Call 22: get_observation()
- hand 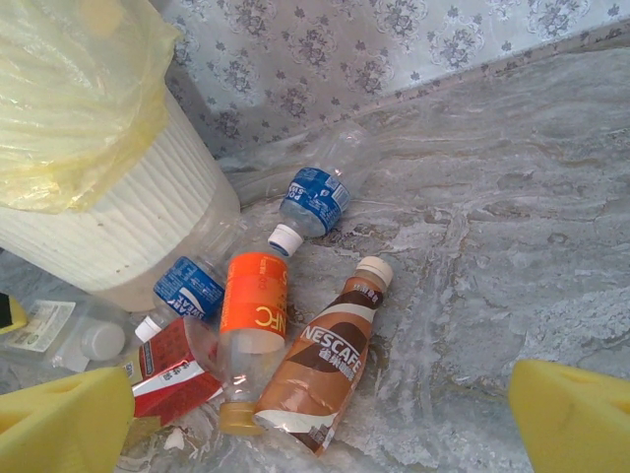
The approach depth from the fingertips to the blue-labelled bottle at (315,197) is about 30 cm.
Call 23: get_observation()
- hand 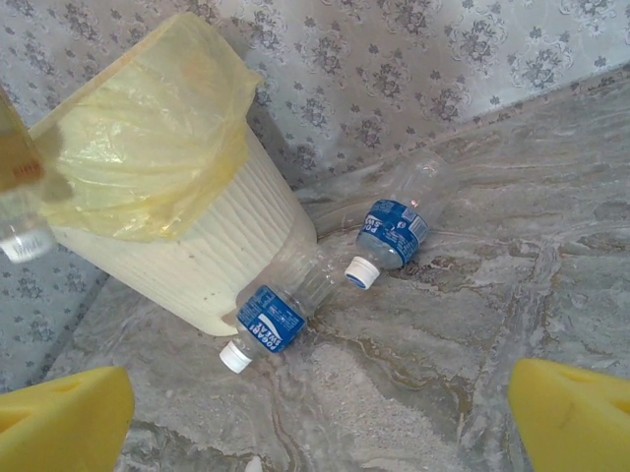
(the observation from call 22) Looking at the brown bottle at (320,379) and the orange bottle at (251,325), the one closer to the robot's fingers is the brown bottle.
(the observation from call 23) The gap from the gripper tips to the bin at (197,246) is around 31 cm.
